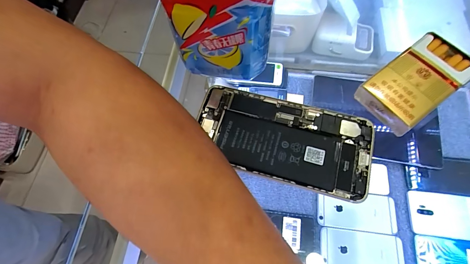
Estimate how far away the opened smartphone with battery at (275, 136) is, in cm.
23.6
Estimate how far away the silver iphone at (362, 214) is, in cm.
46.9
